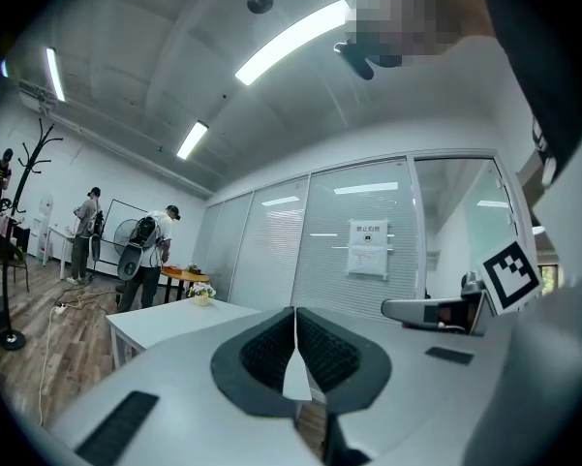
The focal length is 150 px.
(1) How far away from the viewer does pixel column 392, row 188 sit, in feet?
Solution: 3.8 feet
(2) What's the distance to pixel column 398, row 170 from the camera position, in feet?
Solution: 3.8 feet
(3) is pixel column 310, row 288 behind pixel column 198, row 230 depth-wise
Return a boolean.
Solution: false
